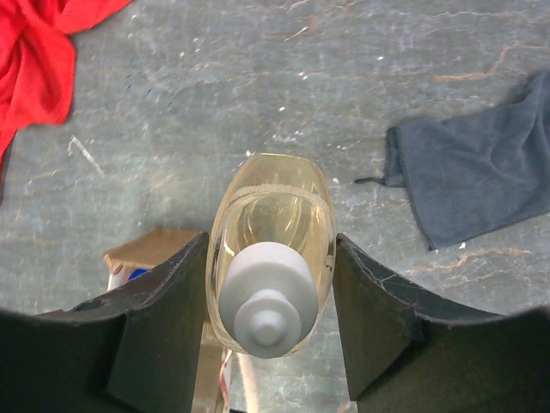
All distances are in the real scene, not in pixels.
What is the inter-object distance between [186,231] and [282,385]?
0.871 ft

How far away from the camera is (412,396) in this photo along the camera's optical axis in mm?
69

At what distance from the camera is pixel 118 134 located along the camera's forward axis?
0.455 metres

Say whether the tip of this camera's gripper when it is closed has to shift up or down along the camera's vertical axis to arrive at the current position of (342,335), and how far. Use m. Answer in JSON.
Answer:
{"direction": "down", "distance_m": 0.031}

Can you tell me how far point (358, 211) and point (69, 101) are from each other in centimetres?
41.9

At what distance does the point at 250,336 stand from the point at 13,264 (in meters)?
0.515

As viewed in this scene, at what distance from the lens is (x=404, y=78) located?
1.501 ft

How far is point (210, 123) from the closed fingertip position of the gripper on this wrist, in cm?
34.5

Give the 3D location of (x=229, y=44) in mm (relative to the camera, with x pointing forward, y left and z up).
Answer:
(448, 62, 219)

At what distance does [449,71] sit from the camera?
0.458 meters

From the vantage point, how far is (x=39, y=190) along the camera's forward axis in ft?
1.505

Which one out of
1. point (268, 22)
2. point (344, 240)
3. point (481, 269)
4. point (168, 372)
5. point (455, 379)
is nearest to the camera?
point (455, 379)

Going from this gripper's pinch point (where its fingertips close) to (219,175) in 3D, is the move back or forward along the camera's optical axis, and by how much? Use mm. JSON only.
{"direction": "forward", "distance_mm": 313}

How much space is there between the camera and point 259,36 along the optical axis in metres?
0.448

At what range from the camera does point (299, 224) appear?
129mm

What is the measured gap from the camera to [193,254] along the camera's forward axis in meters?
0.118

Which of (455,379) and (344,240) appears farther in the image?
(344,240)

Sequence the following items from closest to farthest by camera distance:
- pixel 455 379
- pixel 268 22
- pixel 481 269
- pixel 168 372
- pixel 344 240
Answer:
pixel 455 379 < pixel 168 372 < pixel 344 240 < pixel 268 22 < pixel 481 269

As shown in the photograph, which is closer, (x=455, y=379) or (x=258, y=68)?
(x=455, y=379)

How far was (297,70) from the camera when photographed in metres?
0.453

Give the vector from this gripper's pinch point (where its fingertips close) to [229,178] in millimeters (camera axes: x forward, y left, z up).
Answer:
(314, 61, 57)

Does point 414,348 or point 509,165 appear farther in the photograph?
point 509,165

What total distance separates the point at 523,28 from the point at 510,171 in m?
0.196

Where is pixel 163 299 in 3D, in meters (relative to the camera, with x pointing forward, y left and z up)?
(0.083, 0.028, -0.023)

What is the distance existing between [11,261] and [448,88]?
0.655 m

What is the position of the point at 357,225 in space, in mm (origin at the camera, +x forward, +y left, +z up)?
(474, -117, -26)
